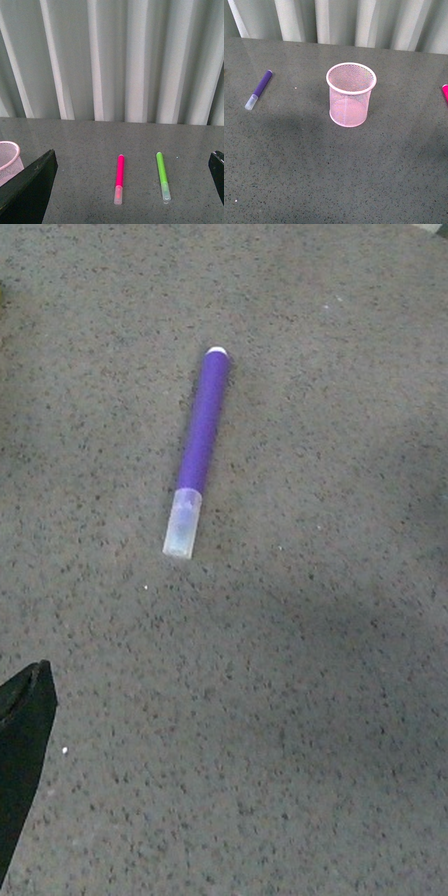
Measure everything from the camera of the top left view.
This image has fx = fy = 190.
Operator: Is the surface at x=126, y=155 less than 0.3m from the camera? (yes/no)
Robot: no
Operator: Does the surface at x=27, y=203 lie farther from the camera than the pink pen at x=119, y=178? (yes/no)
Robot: no
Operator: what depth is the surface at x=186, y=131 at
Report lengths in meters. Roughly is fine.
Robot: ~0.60m
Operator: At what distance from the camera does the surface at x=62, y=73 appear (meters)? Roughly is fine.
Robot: ~0.57m
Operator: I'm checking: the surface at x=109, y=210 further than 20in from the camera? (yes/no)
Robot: no
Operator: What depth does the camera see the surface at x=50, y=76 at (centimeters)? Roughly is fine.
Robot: ~65cm
